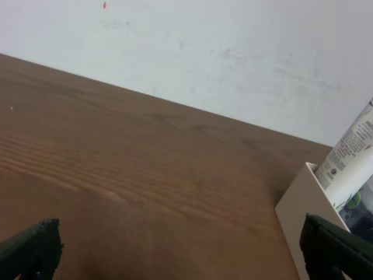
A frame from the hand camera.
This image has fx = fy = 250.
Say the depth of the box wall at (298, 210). From where the picture was taken, the box wall at (298, 210) is about 33 cm away.
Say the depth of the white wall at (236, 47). From where the picture was taken, the white wall at (236, 47) is about 55 cm away.
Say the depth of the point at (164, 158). From where the picture was taken, the point at (164, 158) is about 42 cm away.
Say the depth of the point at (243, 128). From where the picture was taken, the point at (243, 128) is about 60 cm away.
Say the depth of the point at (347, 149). From where the picture was taken, the point at (347, 149) is about 31 cm away.
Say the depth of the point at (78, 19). From where the picture was taken, the point at (78, 19) is about 53 cm away.
